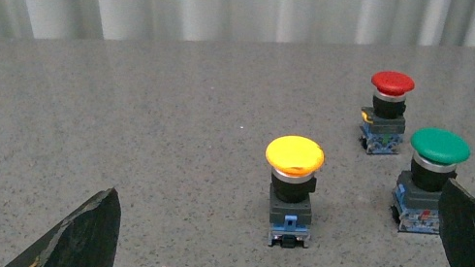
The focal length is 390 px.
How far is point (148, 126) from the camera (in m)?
0.426
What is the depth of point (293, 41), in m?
0.677
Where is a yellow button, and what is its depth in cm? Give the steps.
Pixel: (294, 154)
Endpoints: (266, 156), (324, 156)
Apparent size = 324 - 266 = 58 px
True size ≈ 3.9 cm
Depth = focal length · true size / apparent size = 390 · 3.9 / 58 = 26.2 cm
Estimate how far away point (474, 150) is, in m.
0.393
